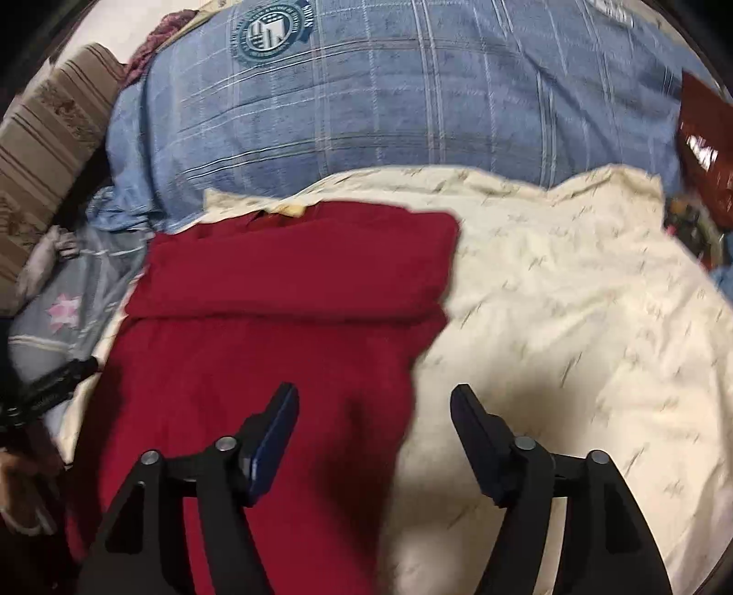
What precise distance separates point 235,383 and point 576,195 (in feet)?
1.46

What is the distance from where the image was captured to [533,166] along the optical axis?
11.60 inches

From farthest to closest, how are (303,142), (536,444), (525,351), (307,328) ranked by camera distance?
(303,142) > (307,328) > (525,351) > (536,444)

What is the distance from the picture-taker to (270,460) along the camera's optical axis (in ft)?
0.25

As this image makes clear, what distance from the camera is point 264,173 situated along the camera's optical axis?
1.256 ft

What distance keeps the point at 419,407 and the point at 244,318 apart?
16.2cm

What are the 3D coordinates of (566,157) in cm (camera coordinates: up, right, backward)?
(21.1, 26.2, -26.9)

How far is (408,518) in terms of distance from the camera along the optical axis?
0.12 meters

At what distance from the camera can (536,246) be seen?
23.7 cm

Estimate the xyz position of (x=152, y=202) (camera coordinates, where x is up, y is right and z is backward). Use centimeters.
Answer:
(23.3, -45.7, -42.0)

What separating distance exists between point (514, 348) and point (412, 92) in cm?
33.9

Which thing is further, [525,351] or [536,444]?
[525,351]

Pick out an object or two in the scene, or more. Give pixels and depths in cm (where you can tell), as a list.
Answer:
- shiny red packet (706,151)
- yellow label (291,209): 34.1 cm
- striped brown cushion (41,137)

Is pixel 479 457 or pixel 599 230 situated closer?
pixel 479 457

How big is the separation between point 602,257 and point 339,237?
0.28 m

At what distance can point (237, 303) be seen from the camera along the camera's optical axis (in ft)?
0.74

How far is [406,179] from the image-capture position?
34.8 cm

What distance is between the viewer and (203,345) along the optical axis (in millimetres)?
217
